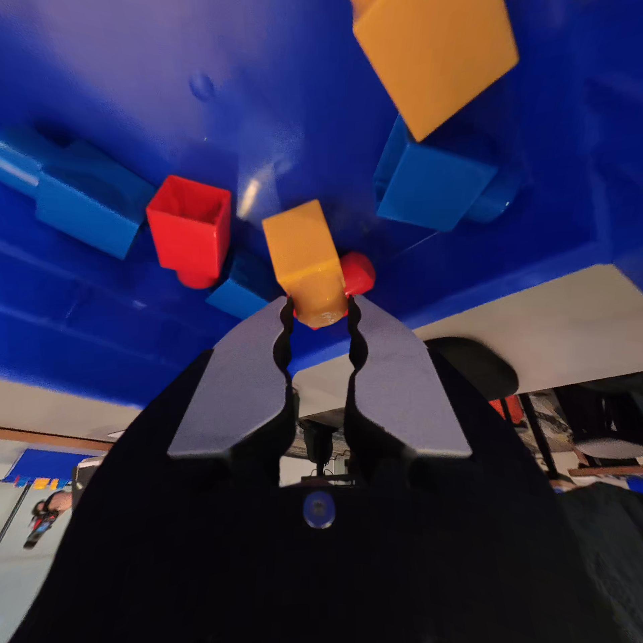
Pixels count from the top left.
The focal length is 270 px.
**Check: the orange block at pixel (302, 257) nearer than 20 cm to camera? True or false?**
True.

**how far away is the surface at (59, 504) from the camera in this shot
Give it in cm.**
214.5 cm.

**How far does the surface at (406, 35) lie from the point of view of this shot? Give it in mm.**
75 mm.

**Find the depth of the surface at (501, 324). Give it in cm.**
24.7 cm.

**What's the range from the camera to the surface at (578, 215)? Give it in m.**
0.109 m.

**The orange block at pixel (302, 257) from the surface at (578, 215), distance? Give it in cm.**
11.3 cm.

